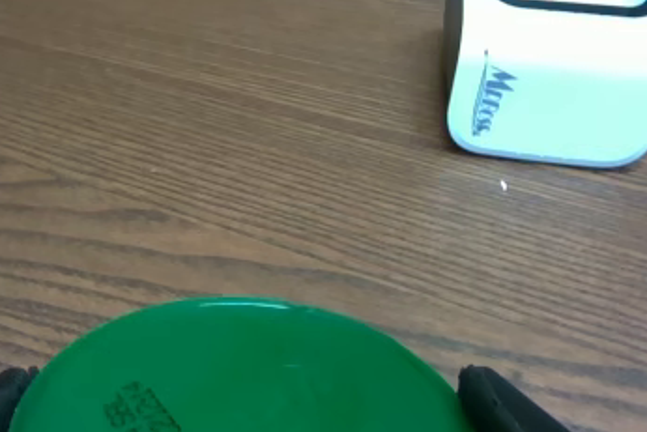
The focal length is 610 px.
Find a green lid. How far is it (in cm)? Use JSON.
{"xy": [229, 406], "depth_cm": 7.7}
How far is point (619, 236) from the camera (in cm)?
23.7
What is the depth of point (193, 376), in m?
0.081
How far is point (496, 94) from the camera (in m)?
0.251
